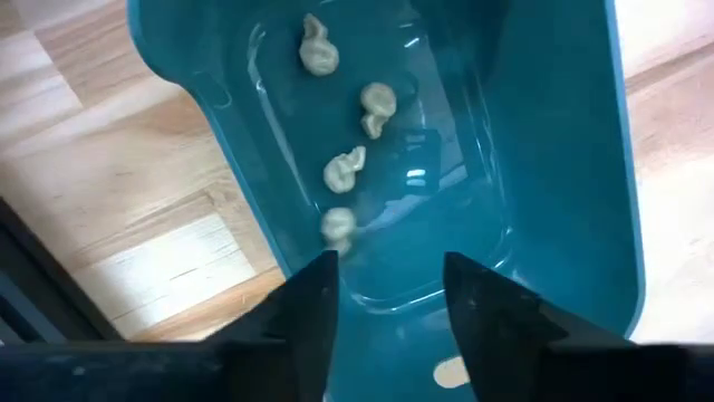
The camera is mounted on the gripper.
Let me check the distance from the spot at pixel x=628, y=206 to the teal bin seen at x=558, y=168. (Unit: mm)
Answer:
26 millimeters
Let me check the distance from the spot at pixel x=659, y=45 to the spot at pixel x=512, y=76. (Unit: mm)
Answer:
81 millimeters
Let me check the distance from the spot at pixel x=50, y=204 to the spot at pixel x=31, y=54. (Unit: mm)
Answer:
55 millimeters
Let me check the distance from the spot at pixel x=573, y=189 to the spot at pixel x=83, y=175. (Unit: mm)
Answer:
177 millimeters
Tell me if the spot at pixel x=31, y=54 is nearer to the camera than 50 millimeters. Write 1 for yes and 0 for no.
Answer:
0
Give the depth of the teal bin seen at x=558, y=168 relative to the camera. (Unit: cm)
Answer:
12.1 centimeters
